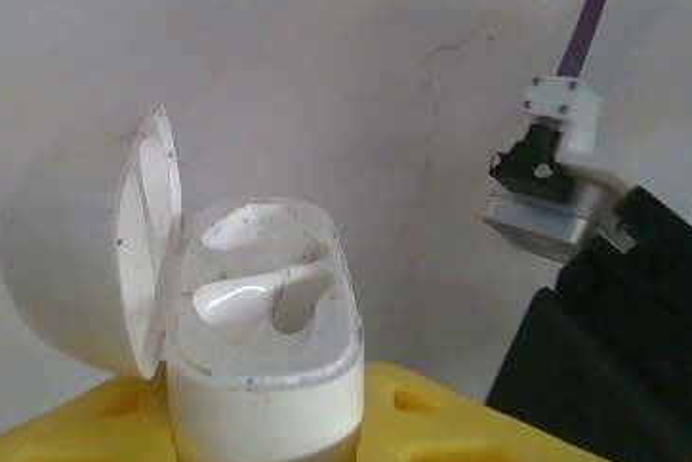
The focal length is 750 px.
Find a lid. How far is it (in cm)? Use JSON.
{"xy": [90, 216], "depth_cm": 7.0}
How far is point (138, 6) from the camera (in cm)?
38.6
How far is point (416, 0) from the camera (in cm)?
46.3
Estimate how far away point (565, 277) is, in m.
0.207
